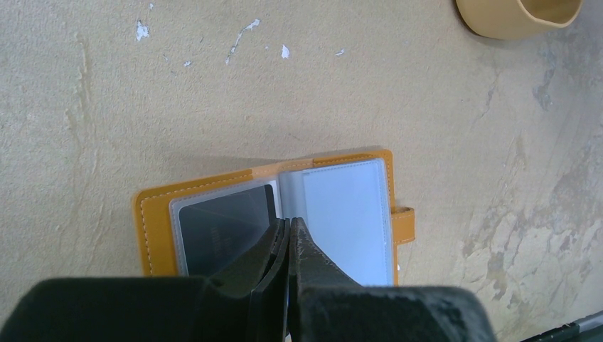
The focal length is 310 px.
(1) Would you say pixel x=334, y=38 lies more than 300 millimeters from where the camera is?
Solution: Nope.
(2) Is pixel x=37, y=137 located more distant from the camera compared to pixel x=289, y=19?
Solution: Nope.
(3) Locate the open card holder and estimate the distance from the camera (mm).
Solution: x=156, y=228, 127 millimeters
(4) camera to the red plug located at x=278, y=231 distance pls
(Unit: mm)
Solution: Not in the image.
